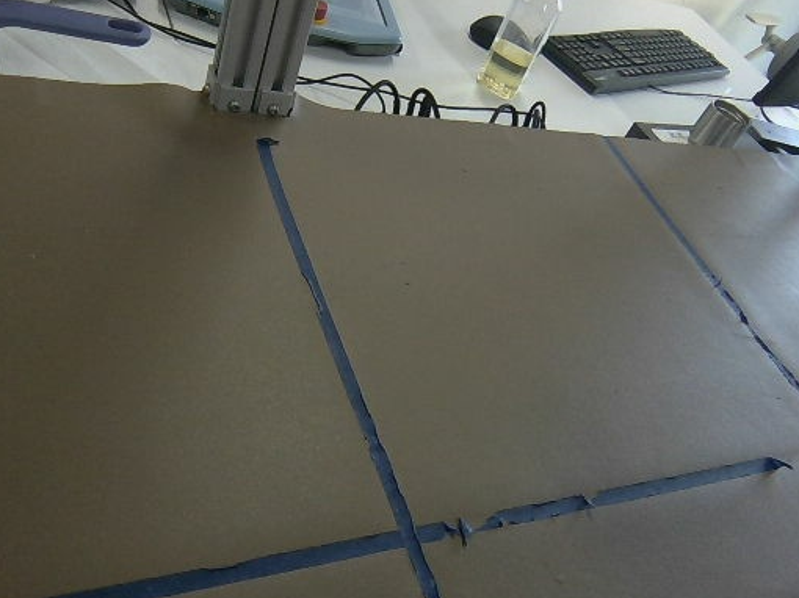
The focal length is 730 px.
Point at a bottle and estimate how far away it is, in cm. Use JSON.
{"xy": [535, 8], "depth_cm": 92.5}
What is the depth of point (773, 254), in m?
0.75
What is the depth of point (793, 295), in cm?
70.7
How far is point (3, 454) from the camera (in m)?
0.35
